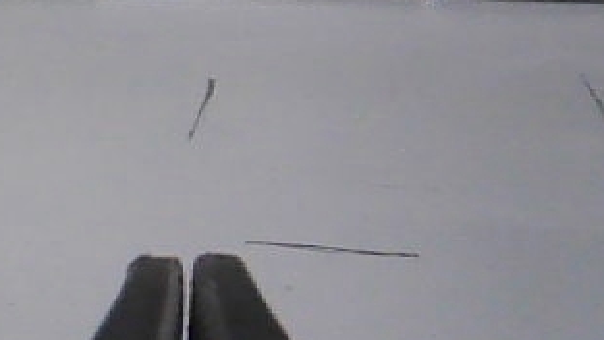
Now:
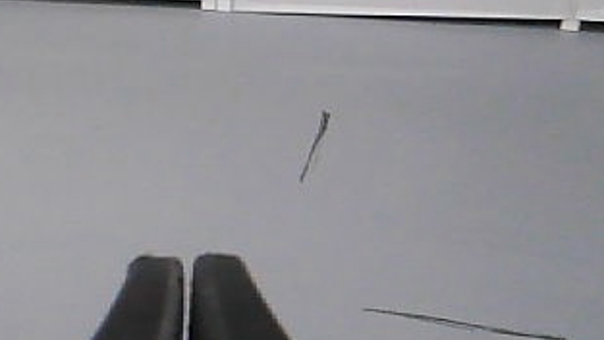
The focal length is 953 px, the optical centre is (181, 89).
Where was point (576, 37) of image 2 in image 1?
[435, 4]
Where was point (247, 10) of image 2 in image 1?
out of view
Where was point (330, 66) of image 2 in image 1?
[215, 38]
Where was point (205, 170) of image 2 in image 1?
[100, 136]
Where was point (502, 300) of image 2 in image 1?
[364, 227]
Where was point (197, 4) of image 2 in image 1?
out of view
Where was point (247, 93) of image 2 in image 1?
[138, 66]
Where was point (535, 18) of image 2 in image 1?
out of view
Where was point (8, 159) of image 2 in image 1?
out of view
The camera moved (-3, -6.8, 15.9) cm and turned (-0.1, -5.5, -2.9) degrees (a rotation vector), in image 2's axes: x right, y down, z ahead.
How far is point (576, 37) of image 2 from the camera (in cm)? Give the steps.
Same point in image 1: (435, 4)
Lens distortion: small
Without the rotation = (435, 4) rotated by (0.1, 5.5, 2.9) degrees = (540, 15)
Disparity in x = 540 − 576 = -36 px
Pixels from centre = 540 − 181 = 359 px
Depth = (focal length × move right − pixels from centre × move ahead) / disparity = (953 × (-3) − 359 × 15.9) / (-36) = (-2859 − 5708.1) / (-36) = -8567.1 / (-36) = 238.0 cm
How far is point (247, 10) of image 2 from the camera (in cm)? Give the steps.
Same point in image 1: out of view, so can't triangulate
Depth ≈ 263.3 cm
